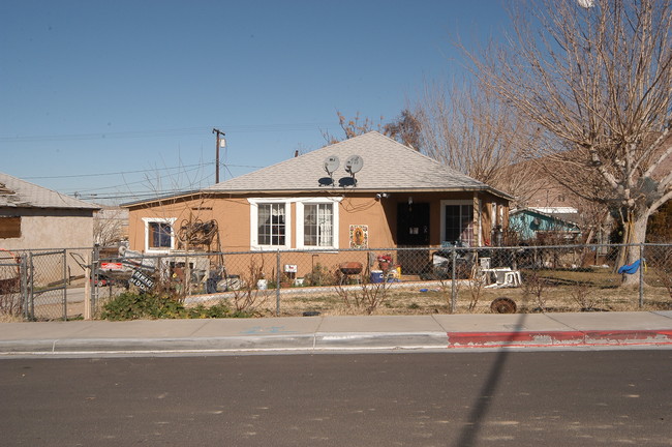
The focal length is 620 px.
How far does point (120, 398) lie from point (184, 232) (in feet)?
43.3

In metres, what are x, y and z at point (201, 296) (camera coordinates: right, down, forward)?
(-2.86, 1.54, 13.22)

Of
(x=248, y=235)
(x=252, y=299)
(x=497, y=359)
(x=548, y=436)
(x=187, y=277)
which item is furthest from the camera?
(x=248, y=235)

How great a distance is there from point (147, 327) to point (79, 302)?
754 centimetres

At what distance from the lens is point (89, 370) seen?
7652mm

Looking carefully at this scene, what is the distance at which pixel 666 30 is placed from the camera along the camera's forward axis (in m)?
13.0

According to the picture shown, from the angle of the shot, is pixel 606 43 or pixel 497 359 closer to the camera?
pixel 497 359

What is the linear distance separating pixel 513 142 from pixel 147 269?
10329mm

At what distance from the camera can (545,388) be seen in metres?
6.38

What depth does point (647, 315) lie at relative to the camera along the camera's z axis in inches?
392

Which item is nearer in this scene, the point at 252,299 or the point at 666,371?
the point at 666,371

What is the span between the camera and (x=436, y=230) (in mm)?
18922

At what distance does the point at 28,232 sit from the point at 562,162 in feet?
60.2

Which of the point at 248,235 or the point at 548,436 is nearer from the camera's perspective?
the point at 548,436

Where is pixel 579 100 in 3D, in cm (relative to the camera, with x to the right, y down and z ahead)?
(543, -273, 1391)

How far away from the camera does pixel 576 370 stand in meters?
7.08

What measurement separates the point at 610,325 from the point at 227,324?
583 centimetres

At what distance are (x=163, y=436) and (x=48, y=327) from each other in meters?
5.77

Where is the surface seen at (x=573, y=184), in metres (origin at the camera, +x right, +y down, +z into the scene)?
(6.72, -1.10, 17.67)

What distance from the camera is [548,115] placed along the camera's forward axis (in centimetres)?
1454

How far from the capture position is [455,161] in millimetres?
27844

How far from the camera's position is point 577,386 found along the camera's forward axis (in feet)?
21.1

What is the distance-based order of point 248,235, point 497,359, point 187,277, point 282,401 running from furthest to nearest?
point 248,235
point 187,277
point 497,359
point 282,401
